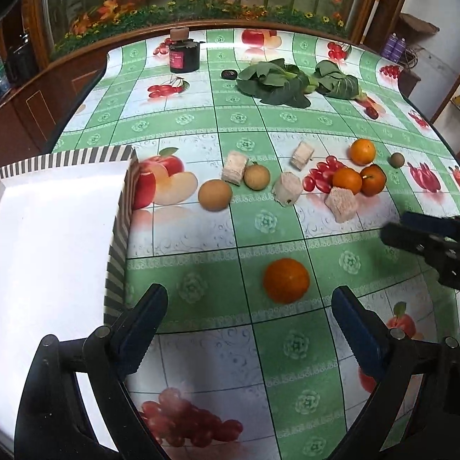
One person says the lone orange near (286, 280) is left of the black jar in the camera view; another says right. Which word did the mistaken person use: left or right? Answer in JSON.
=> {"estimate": "left"}
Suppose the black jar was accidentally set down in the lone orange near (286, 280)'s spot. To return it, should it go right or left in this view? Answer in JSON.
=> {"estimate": "left"}
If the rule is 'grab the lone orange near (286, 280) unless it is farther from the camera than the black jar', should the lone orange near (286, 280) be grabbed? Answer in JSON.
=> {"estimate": "yes"}
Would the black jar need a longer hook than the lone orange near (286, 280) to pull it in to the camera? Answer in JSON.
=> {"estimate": "yes"}
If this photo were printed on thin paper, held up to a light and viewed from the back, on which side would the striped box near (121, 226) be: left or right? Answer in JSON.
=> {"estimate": "right"}
